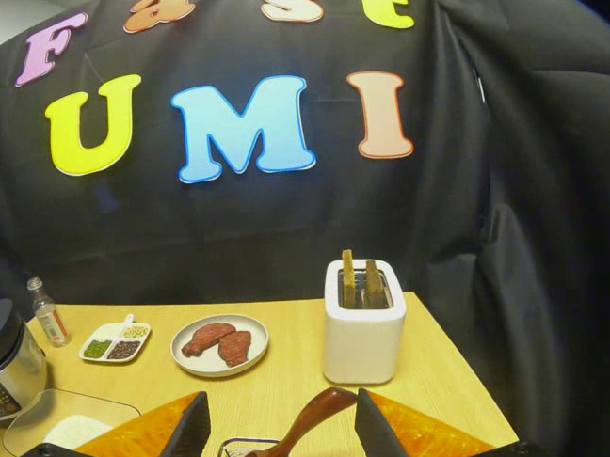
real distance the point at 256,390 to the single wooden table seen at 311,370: 10.4cm
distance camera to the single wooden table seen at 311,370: 46.1cm
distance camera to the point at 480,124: 77.6cm
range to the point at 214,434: 31.2cm
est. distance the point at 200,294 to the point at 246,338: 29.9cm
